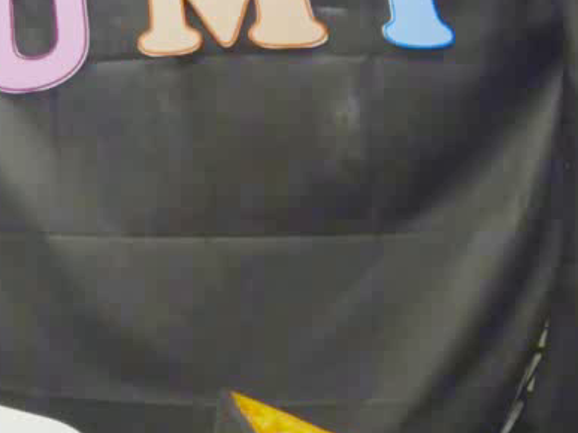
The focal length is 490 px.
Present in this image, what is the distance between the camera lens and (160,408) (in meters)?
0.892

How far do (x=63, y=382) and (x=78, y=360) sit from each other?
71 mm

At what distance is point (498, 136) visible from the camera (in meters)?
0.938

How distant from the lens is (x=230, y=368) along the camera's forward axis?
0.905m

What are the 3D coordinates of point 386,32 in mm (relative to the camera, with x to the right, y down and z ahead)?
(210, -387, 866)

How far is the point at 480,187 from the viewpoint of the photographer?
0.950 metres

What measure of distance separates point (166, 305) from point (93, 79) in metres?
0.501

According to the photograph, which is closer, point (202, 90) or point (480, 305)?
point (202, 90)

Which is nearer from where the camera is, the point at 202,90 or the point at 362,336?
the point at 202,90

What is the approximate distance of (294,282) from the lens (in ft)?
2.992

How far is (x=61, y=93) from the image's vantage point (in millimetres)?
805

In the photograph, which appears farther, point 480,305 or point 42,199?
point 480,305

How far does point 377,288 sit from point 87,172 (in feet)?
1.983

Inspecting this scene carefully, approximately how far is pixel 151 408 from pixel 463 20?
1091 millimetres

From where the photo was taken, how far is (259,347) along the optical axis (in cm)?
91.0

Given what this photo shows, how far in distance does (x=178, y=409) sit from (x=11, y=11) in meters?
0.983

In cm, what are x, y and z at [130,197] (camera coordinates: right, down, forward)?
(-28.4, -3.9, 85.0)

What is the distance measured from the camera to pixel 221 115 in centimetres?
84.7

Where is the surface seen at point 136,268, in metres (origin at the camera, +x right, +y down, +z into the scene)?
(-0.276, 0.110, 0.863)

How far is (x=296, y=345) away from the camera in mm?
922

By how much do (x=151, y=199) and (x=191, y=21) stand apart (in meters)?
0.380
